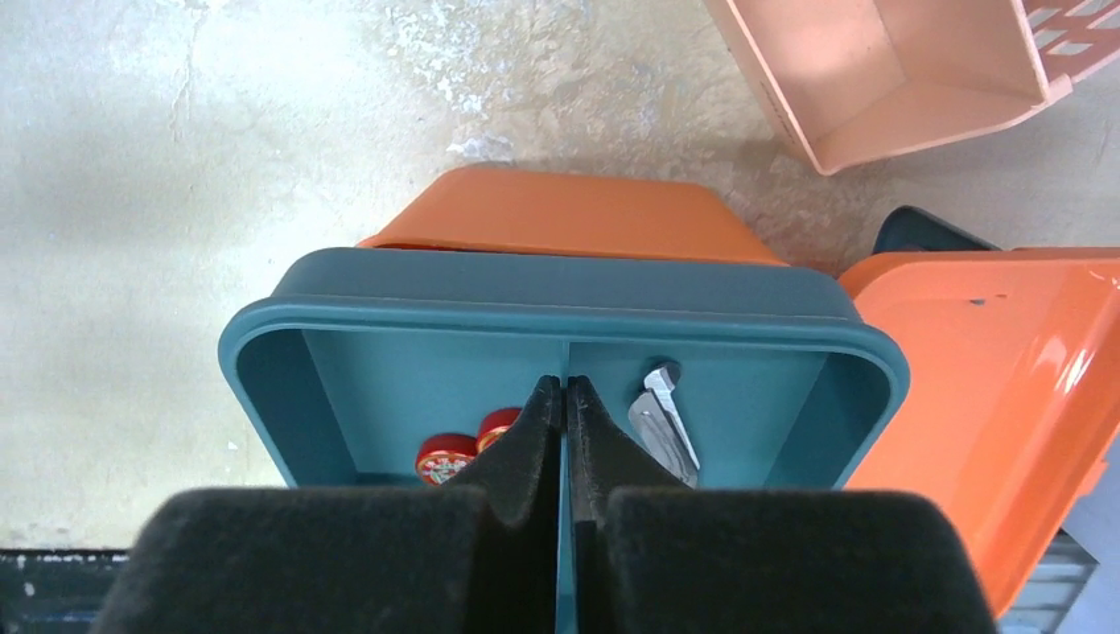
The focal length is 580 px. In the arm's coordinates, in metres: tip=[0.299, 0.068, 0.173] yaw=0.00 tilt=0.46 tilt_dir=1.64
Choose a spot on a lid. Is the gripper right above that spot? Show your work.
Lid: at (1001, 320)
Where the gripper would land: (567, 350)
Offset right in the picture ≈ 0.178 m
Offset up in the picture ≈ -0.020 m, ignoring height (the point only appears above the landing spot because of the viewpoint)
Picture right, in the arm's axes = (cos(yaw), sin(yaw)) = (cos(0.00), sin(0.00)) = (1.000, 0.000)
Picture up, in the arm's axes = (-sin(yaw), cos(yaw)) = (0.000, 1.000)
Move = offset right · picture right + offset up · picture up = 0.178 · (1.000, 0.000) + (-0.020) · (0.000, 1.000) = (0.178, -0.020) m
Target = tip + move = (0.299, 0.068) + (0.178, -0.020) = (0.477, 0.048) m
Length of the move = √(0.178² + (-0.020)²) = 0.179 m
Lined up (within 0.02 m)? 0.179 ≥ 0.02, so no
